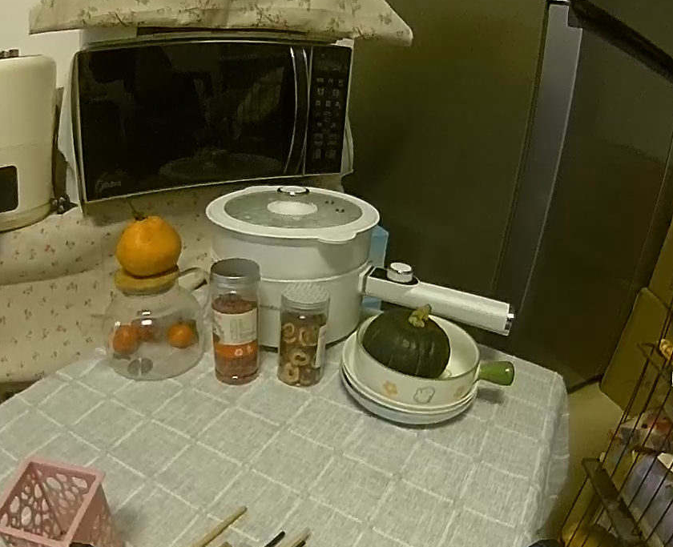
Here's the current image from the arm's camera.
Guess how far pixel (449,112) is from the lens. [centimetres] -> 88.3cm.
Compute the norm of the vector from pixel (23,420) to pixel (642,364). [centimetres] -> 123.7cm.
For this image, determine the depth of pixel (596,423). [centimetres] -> 100.5cm.
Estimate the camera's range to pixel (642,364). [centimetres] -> 101.4cm.
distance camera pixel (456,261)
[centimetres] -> 92.5cm.
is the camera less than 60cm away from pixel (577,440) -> No.
